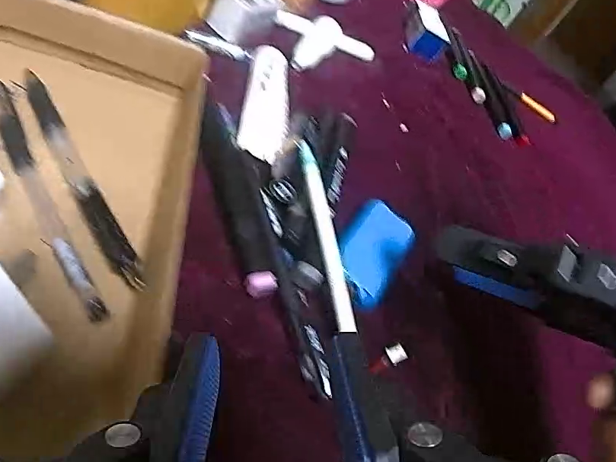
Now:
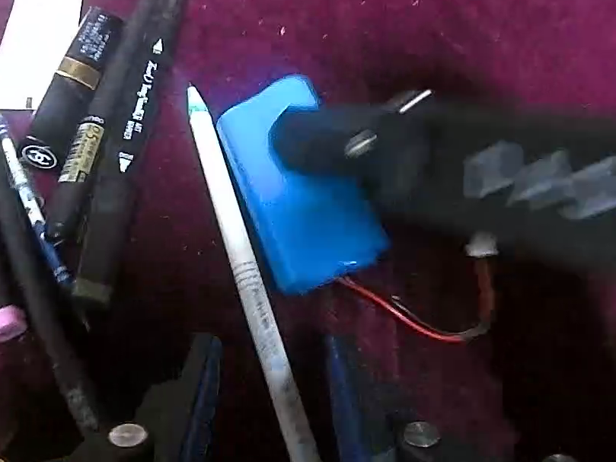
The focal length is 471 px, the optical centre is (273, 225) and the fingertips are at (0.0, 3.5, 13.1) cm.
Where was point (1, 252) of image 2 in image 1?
[266, 241]
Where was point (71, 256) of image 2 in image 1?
[301, 256]
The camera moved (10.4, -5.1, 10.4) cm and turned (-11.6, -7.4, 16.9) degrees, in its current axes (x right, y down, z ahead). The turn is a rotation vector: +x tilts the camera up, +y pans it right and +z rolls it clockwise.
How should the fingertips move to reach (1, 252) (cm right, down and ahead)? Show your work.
Match in image 1: (266, 241)
Lens distortion: too large to triangulate
Depth by eye ≈ 13.0 cm
Right of the camera ≈ -8.5 cm
Down from the camera ≈ 0.8 cm
From the fingertips = (right, down, depth) - fingertips = (-8.5, 0.8, 13.0) - (0.0, 3.5, 13.1) = (-8.5, -2.7, -0.1) cm
Is that point where the fingertips would close? no
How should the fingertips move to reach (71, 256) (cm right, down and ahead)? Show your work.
Match in image 1: (301, 256)
Lens distortion: large, but it mostly cancels out here
With the camera's turn undone = (301, 256) rotated by (11.6, 7.4, -16.9) degrees = (357, 142)
Disparity in x = 357 - 71 = 286 px
Pixels from centre = 357 - 273 = 84 px
Depth = (focal length × move right - pixels from centre × move ahead) / disparity = (471 × 10.4 - 84 × 10.4) / 286 = (4898.4 - 873.6) / 286 = 4024.8 / 286 = 14.1 cm
Right of the camera ≈ -6.4 cm
Down from the camera ≈ 1.0 cm
From the fingertips = (right, down, depth) - fingertips = (-6.4, 1.0, 14.1) - (0.0, 3.5, 13.1) = (-6.4, -2.5, 1.0) cm
Is that point where the fingertips would close? no
